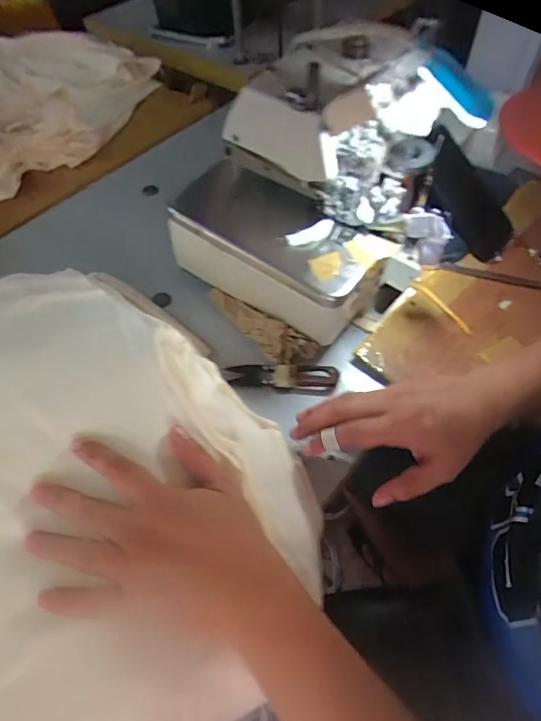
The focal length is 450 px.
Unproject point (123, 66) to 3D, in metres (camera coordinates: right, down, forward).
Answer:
(-0.271, -0.544, 0.832)

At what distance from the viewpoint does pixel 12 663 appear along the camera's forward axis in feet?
0.899

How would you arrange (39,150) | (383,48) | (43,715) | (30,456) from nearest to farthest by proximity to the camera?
(43,715) < (30,456) < (383,48) < (39,150)

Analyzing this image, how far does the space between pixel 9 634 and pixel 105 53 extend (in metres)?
0.927

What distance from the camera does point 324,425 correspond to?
0.378 meters

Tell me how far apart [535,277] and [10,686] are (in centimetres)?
61.6

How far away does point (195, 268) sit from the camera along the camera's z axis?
20.15 inches

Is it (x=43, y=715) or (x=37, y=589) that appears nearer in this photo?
(x=43, y=715)

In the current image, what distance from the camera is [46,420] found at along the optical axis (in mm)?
349

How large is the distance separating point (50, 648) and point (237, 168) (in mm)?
447

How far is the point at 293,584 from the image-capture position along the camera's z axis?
30.9 centimetres

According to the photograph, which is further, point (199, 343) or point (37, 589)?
point (199, 343)

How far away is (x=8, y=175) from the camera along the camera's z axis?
2.114ft

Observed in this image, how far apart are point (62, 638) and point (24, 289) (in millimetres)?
308

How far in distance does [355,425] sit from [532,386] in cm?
16.1

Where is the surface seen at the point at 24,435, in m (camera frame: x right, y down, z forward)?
(-0.189, 0.058, 0.345)

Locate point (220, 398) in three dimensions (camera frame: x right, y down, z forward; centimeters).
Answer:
(-4.5, 3.5, 40.3)

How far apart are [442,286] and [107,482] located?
0.416 meters

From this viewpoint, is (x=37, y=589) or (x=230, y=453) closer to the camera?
(x=37, y=589)

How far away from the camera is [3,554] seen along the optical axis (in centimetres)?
30.6

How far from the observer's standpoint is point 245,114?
0.413 m

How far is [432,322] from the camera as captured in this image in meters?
0.499

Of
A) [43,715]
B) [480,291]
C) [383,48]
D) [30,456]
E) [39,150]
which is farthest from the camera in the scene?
[39,150]
